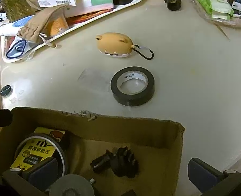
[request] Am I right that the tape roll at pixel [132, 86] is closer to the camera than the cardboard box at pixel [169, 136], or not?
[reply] nope
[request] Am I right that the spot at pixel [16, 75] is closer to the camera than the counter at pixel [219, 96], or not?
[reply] nope
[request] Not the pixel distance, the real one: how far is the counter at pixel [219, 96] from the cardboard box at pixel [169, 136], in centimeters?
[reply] Somewhere around 13.9 cm.
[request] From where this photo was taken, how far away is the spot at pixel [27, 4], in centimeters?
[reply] 53.1 cm.
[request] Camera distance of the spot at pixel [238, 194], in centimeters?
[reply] Looks like 6.9 cm.
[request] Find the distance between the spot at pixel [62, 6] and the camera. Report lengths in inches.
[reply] Somewhere near 16.7 in.
